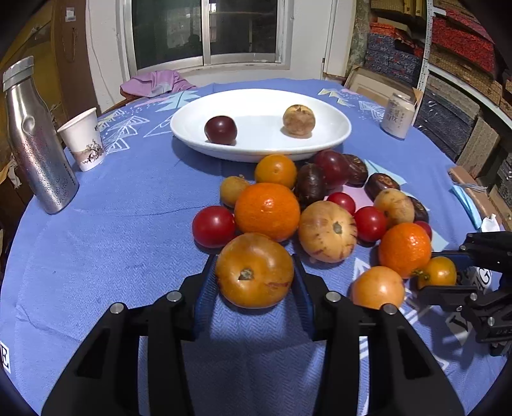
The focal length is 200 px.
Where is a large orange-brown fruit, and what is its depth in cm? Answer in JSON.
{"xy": [253, 268], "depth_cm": 9.7}
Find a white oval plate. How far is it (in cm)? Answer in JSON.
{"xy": [256, 111], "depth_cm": 31.7}
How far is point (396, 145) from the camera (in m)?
0.289
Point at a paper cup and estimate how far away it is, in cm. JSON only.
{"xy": [88, 156], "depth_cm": 21.0}
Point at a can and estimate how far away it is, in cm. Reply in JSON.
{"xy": [399, 114], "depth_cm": 27.8}
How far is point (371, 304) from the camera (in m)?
0.095
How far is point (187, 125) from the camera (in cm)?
25.3
